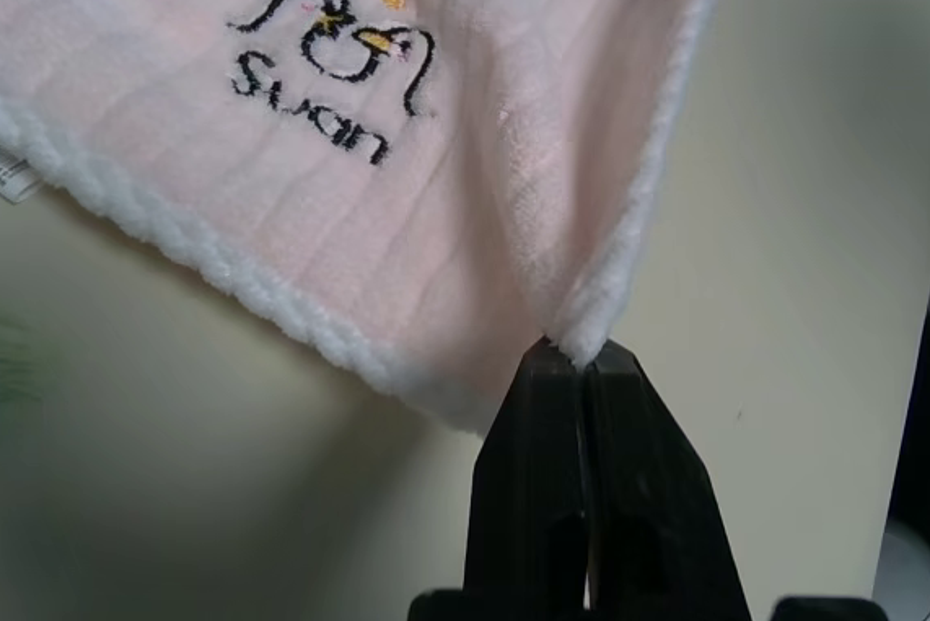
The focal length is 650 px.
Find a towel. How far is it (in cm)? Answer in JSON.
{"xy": [377, 101], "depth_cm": 14.2}
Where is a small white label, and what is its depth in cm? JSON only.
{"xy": [15, 181], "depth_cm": 12.8}
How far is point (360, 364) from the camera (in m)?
0.127
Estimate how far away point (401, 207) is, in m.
0.136
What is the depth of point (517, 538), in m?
0.067
